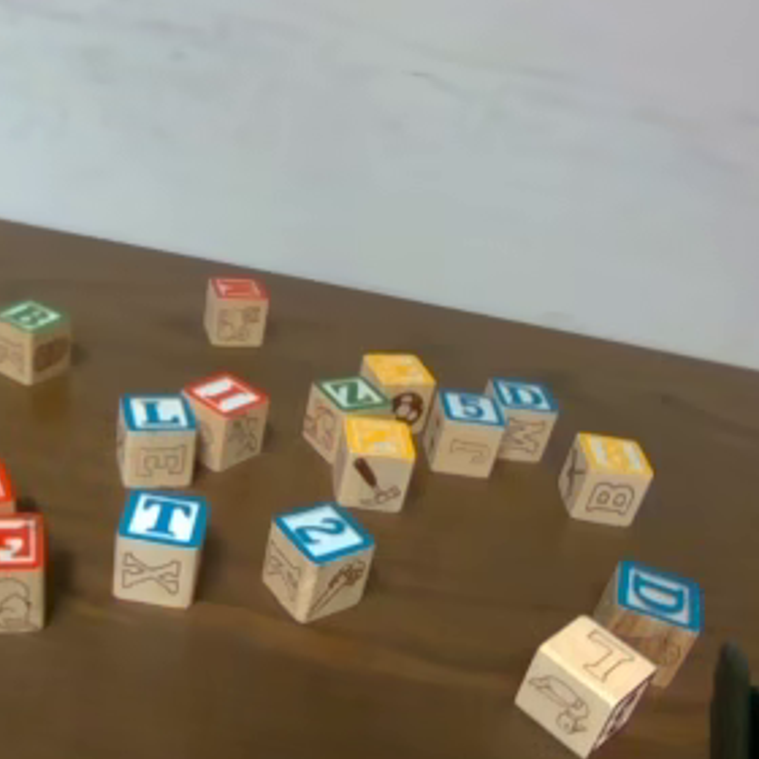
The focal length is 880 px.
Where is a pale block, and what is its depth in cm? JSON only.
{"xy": [605, 475], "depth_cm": 40.1}
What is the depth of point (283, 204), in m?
0.581
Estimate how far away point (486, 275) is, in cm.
58.5
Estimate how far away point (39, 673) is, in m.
0.293
